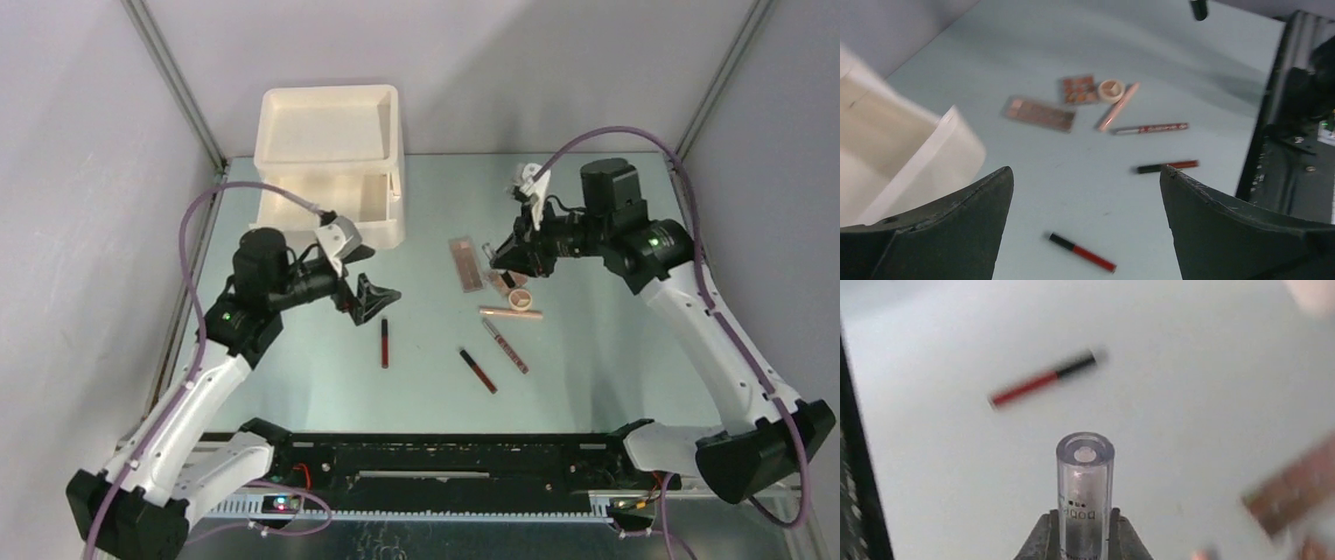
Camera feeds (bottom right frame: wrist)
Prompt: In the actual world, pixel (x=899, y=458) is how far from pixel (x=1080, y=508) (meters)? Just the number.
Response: 0.394

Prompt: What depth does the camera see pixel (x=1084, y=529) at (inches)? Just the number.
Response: 5.0

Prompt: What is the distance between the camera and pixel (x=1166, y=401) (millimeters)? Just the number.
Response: 471

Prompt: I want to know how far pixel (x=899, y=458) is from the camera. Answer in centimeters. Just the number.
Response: 48.0

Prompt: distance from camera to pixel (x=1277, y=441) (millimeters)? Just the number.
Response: 448

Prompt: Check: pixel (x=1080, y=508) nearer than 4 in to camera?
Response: No.

